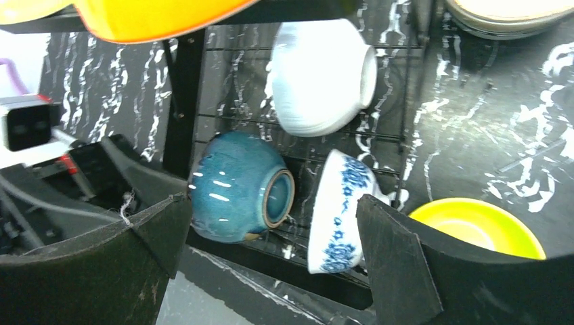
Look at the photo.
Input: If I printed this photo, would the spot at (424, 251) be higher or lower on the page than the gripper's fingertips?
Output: lower
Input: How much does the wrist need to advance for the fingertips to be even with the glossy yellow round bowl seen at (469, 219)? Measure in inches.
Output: 2.1
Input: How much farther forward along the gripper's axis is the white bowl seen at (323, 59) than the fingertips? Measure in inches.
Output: 5.0
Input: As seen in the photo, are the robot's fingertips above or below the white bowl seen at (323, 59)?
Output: below
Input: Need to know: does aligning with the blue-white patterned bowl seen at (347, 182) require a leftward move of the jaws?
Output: nope
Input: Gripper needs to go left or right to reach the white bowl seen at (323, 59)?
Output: right
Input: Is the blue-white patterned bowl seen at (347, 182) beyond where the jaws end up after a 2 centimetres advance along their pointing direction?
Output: yep
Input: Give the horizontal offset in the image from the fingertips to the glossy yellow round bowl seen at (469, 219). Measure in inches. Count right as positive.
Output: 7.1
